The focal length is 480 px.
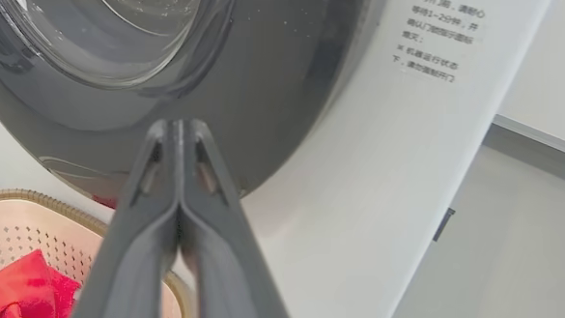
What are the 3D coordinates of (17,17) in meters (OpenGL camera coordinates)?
(-0.234, 0.127, -0.374)

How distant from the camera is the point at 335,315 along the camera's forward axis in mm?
379

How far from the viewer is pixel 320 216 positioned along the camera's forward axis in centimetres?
33.1

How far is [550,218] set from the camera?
2.687 feet

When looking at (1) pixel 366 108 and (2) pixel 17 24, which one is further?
(2) pixel 17 24

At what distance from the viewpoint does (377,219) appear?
0.314 m

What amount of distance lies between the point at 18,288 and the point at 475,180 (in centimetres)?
72.5

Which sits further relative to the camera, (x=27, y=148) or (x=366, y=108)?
(x=27, y=148)

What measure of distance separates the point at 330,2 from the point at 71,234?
366mm

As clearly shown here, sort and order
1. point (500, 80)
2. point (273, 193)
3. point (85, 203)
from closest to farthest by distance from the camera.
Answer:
point (500, 80)
point (273, 193)
point (85, 203)

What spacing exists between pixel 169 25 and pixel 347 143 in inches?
5.90

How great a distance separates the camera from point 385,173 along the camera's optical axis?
294mm

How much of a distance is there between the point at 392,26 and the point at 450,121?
0.057 metres

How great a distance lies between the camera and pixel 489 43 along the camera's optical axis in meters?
0.238

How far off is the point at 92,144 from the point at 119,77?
6.0 cm

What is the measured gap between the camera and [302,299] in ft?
1.261

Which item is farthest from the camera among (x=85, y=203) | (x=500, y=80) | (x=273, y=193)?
(x=85, y=203)

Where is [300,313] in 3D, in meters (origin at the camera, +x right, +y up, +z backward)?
(0.011, -0.121, -0.394)

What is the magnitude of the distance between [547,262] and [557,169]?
23.5 centimetres

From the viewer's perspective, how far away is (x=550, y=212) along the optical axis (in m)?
0.833

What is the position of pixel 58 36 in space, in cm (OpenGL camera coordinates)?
(-19.1, 10.6, -37.0)

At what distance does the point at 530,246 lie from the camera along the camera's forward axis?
76.6cm

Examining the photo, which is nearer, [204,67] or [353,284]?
[204,67]
